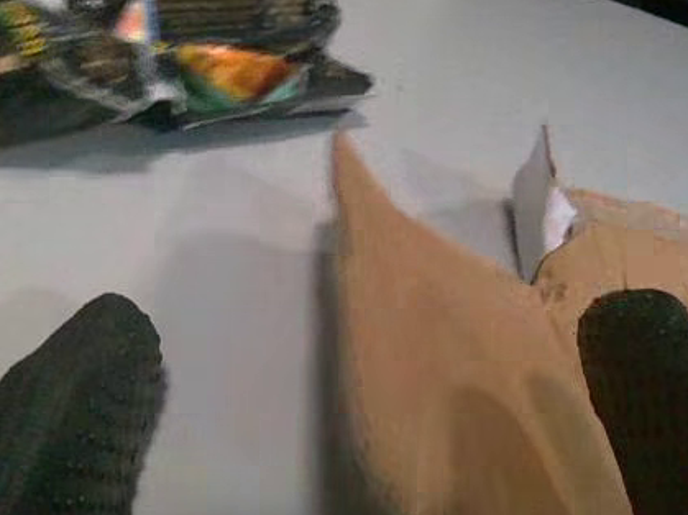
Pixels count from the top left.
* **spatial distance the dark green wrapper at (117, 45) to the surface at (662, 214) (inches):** 6.5
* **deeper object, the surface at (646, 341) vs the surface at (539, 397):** surface at (539, 397)
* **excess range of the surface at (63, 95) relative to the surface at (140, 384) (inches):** 1.7
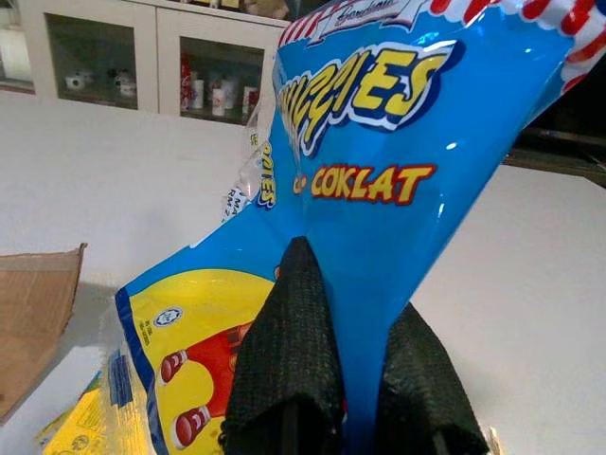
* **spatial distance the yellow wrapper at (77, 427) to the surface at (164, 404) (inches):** 3.3
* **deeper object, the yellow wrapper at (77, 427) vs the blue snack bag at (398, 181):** yellow wrapper
